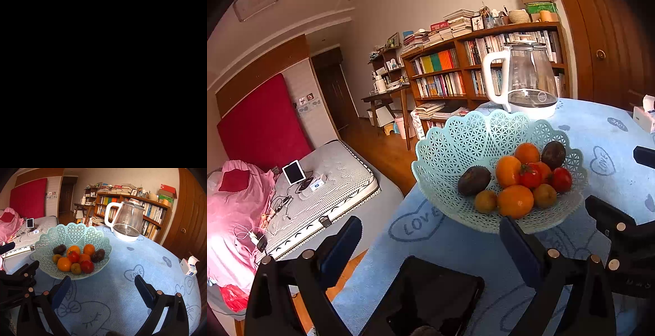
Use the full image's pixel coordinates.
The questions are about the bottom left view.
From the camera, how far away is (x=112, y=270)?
217 millimetres

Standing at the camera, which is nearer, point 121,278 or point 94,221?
point 121,278

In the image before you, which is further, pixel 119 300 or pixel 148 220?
pixel 148 220

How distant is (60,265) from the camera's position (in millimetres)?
167

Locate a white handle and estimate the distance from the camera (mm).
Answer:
[107, 214], 362 mm

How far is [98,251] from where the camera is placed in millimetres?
200

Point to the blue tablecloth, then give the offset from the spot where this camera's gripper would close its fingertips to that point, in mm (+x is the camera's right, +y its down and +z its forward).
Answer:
(116, 265), offset (39, 2, 103)

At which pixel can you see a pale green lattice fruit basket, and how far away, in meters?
(72, 232), 0.270 meters

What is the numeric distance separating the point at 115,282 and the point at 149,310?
11.7cm

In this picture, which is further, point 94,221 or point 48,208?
point 48,208

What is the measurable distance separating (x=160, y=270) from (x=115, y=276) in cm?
19.3

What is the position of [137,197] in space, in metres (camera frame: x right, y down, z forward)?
(0.493, -0.782, 0.855)

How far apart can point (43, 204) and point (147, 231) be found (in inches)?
152.05

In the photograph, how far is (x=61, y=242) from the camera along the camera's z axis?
0.246 metres

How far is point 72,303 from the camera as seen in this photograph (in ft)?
0.420

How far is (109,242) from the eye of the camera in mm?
229

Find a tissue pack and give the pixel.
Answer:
(188, 265)

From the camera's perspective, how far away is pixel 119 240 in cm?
35.7

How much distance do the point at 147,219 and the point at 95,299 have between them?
3.557ft

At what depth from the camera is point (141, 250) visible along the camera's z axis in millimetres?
325

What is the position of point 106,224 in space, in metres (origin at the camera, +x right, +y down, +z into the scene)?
(0.020, -0.148, 0.398)
